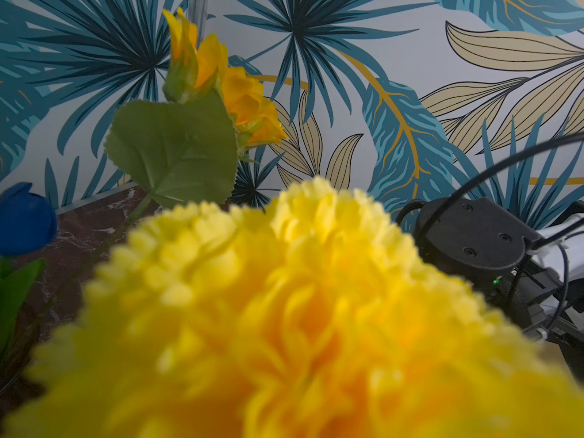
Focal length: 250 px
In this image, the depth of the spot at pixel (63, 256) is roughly 46 centimetres.
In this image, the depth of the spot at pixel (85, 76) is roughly 49 centimetres.
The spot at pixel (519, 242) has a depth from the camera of 16 centimetres.
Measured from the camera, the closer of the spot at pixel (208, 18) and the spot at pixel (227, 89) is the spot at pixel (227, 89).
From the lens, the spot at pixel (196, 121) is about 12 centimetres away.
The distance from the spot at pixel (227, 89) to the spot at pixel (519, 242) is 20 centimetres.
